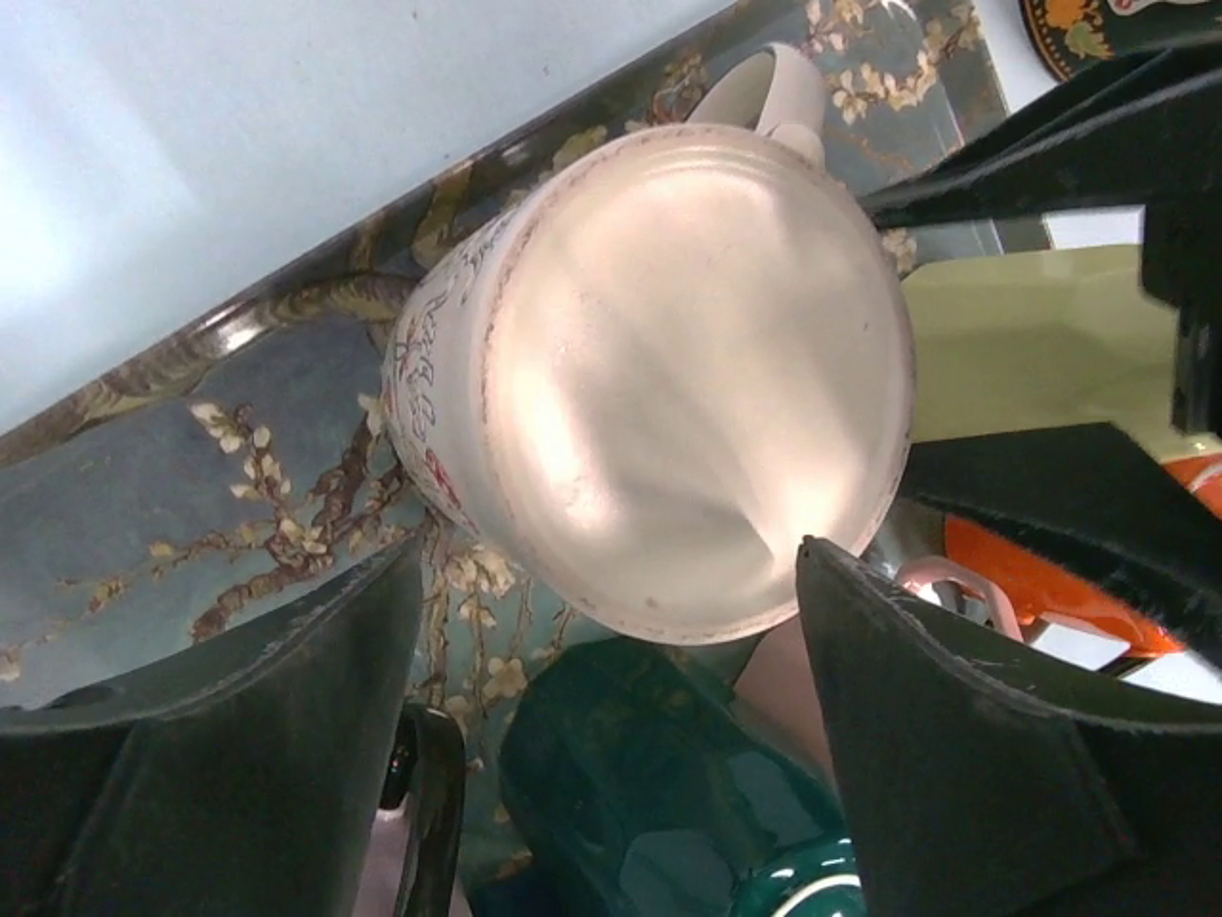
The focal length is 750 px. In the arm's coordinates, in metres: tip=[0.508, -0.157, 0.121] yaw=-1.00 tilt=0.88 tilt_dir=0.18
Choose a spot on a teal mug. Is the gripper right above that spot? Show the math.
Teal mug: pixel (659, 803)
Going straight down, the gripper lands at: (608, 552)
Error right in the picture ≈ 0.025 m
Error up in the picture ≈ -0.072 m
Picture right, in the arm's axes = (cos(yaw), sin(yaw)) = (cos(-1.00), sin(-1.00)) = (0.540, -0.841)
Picture up, in the arm's axes = (-sin(yaw), cos(yaw)) = (0.841, 0.540)
Move = error right · picture right + error up · picture up = 0.025 · (0.540, -0.841) + (-0.072) · (0.841, 0.540) = (-0.047, -0.060) m
New position = tip + move = (0.508, -0.157) + (-0.047, -0.060) = (0.461, -0.217) m
Length of the move = √((-0.047)² + (-0.060)²) = 0.076 m
Lined up (within 0.02 m)? 0.076 ≥ 0.02, so no
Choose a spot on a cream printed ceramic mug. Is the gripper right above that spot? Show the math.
Cream printed ceramic mug: pixel (646, 383)
Going straight down, the gripper lands at: (608, 552)
Error right in the picture ≈ 0.005 m
Error up in the picture ≈ 0.034 m
Picture right, in the arm's axes = (cos(yaw), sin(yaw)) = (cos(-1.00), sin(-1.00)) = (0.540, -0.841)
Picture up, in the arm's axes = (-sin(yaw), cos(yaw)) = (0.841, 0.540)
Move = error right · picture right + error up · picture up = 0.005 · (0.540, -0.841) + 0.034 · (0.841, 0.540) = (0.031, 0.014) m
New position = tip + move = (0.508, -0.157) + (0.031, 0.014) = (0.539, -0.143) m
Length of the move = √(0.031² + 0.014²) = 0.034 m
Lined up (within 0.02 m)? 0.034 ≥ 0.02, so no
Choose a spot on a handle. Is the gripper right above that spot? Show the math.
Handle: pixel (774, 96)
Going straight down, the gripper lands at: (608, 552)
Error right in the picture ≈ 0.050 m
Error up in the picture ≈ 0.101 m
Picture right, in the arm's axes = (cos(yaw), sin(yaw)) = (cos(-1.00), sin(-1.00)) = (0.540, -0.841)
Picture up, in the arm's axes = (-sin(yaw), cos(yaw)) = (0.841, 0.540)
Move = error right · picture right + error up · picture up = 0.050 · (0.540, -0.841) + 0.101 · (0.841, 0.540) = (0.112, 0.012) m
New position = tip + move = (0.508, -0.157) + (0.112, 0.012) = (0.620, -0.145) m
Length of the move = √(0.112² + 0.012²) = 0.113 m
Lined up (within 0.02 m)? 0.113 ≥ 0.02, so no
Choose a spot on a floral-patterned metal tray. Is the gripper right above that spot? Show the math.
Floral-patterned metal tray: pixel (205, 482)
Going straight down, the gripper lands at: (608, 552)
Error right in the picture ≈ -0.078 m
Error up in the picture ≈ 0.008 m
Picture right, in the arm's axes = (cos(yaw), sin(yaw)) = (cos(-1.00), sin(-1.00)) = (0.540, -0.841)
Picture up, in the arm's axes = (-sin(yaw), cos(yaw)) = (0.841, 0.540)
Move = error right · picture right + error up · picture up = -0.078 · (0.540, -0.841) + 0.008 · (0.841, 0.540) = (-0.035, 0.070) m
New position = tip + move = (0.508, -0.157) + (-0.035, 0.070) = (0.473, -0.087) m
Length of the move = √((-0.035)² + 0.070²) = 0.078 m
Lined up (within 0.02 m)? 0.078 ≥ 0.02, so no
